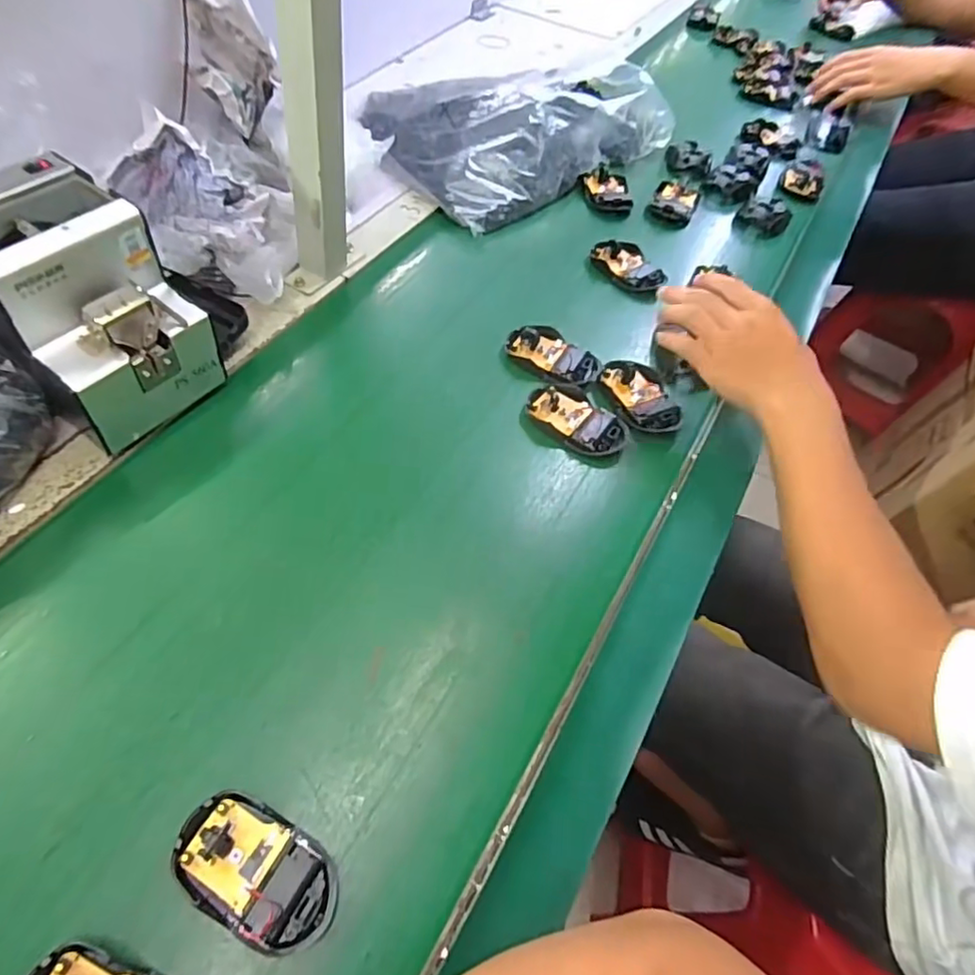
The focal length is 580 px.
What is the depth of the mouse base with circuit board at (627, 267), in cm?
68.2
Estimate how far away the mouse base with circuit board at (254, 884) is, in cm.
33.9
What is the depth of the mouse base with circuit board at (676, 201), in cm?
76.7
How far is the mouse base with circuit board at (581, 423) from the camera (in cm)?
54.5
